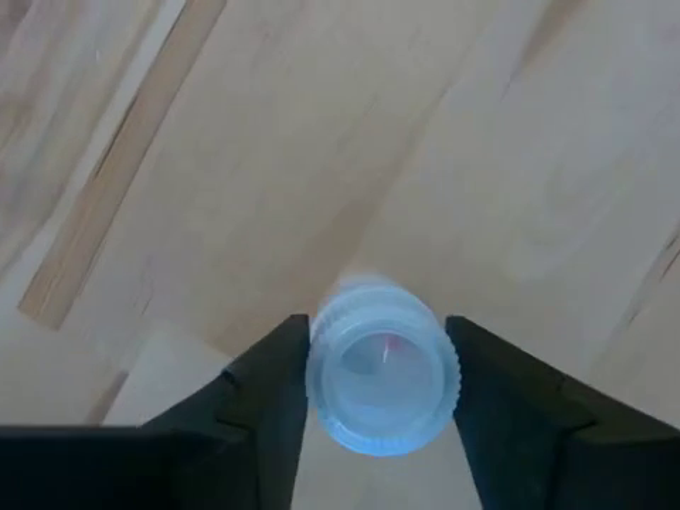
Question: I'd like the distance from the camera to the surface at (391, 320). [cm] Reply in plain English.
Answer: The surface at (391, 320) appears at a camera distance of 8.9 centimetres.

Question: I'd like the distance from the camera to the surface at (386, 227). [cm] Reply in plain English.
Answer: The surface at (386, 227) appears at a camera distance of 16.8 centimetres.

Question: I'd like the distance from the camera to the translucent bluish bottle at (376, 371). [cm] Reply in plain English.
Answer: The translucent bluish bottle at (376, 371) appears at a camera distance of 9.1 centimetres.

